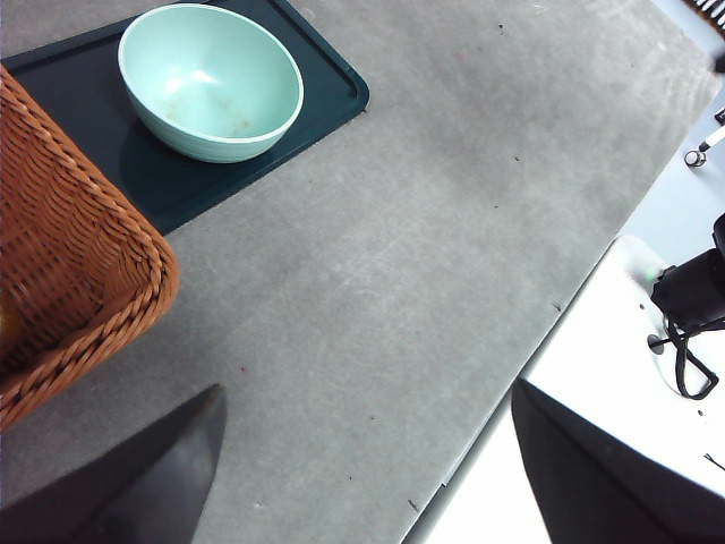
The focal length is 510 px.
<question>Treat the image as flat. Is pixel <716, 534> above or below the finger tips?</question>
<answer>Below</answer>
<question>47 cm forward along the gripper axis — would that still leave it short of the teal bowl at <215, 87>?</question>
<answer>No</answer>
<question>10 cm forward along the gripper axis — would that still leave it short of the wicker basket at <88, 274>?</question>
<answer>Yes</answer>
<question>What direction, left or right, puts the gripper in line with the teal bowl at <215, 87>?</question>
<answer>Left</answer>
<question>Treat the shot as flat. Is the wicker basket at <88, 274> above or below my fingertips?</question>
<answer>Above</answer>
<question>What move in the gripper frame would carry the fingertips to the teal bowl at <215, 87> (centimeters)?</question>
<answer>Left 12.4 cm / up 6.5 cm / forward 32.9 cm</answer>
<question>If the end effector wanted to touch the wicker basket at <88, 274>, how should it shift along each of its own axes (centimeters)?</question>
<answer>Left 16.8 cm / down 3.7 cm / forward 18.2 cm</answer>
